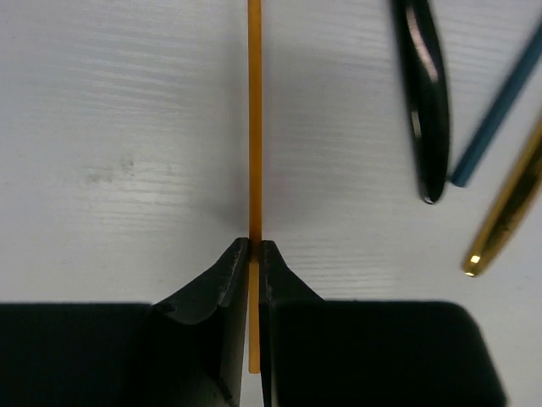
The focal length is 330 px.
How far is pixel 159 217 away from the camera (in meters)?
0.145

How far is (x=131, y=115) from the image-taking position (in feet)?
0.406

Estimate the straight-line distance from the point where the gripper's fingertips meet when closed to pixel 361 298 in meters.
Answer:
0.072

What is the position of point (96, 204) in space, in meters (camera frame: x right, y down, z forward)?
(-0.072, -0.002, 0.140)

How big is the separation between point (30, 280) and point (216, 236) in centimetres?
9.2

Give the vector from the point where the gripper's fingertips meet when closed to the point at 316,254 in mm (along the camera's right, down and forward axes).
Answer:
(29, 6, 13)

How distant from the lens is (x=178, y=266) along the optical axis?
0.521 ft

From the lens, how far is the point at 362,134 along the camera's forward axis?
0.135 m

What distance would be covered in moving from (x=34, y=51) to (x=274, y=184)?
9.8cm

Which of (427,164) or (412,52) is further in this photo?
(427,164)

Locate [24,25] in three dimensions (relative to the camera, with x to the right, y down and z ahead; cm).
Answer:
(-7.9, -6.0, 10.7)

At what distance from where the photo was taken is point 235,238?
0.504 ft

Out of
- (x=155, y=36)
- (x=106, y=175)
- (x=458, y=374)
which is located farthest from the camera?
(x=106, y=175)

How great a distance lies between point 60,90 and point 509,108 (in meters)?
0.174

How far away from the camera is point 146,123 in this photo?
0.126 m

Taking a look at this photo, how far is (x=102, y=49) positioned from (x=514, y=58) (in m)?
0.152

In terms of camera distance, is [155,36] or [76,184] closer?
[155,36]

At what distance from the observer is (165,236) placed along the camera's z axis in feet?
0.492

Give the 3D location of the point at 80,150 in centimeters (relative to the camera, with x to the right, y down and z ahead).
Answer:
(-7.3, -2.3, 12.8)

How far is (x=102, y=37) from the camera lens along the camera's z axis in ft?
0.363

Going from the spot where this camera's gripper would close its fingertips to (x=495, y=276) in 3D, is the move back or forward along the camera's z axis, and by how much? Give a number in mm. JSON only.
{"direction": "forward", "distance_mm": 31}

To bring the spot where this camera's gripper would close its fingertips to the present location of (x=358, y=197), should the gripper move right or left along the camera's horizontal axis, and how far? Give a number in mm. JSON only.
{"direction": "right", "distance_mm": 46}

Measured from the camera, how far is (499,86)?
0.426 feet

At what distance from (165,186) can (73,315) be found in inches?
4.34

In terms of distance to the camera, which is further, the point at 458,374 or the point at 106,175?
the point at 106,175

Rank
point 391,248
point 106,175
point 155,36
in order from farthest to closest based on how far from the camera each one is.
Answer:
1. point 391,248
2. point 106,175
3. point 155,36

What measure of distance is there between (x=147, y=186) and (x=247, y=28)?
0.072 m
